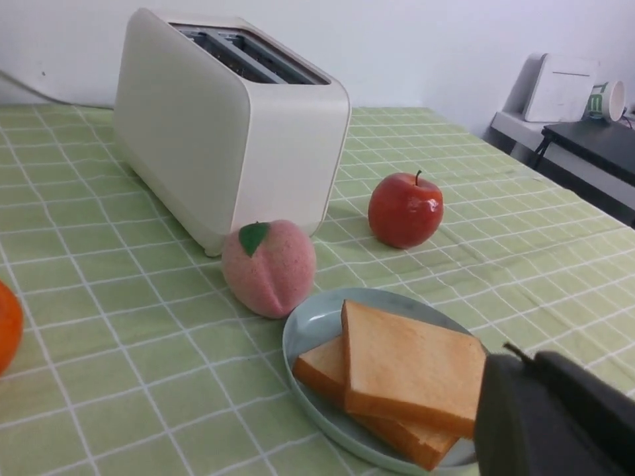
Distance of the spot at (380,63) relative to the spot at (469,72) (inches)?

10.0 inches

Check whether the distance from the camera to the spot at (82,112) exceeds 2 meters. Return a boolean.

false

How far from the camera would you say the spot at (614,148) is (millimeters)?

1300 millimeters

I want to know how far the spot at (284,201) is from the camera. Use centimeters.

52.7 centimeters

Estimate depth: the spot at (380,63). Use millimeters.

1039 millimeters

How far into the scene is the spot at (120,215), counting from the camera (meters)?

0.561 meters

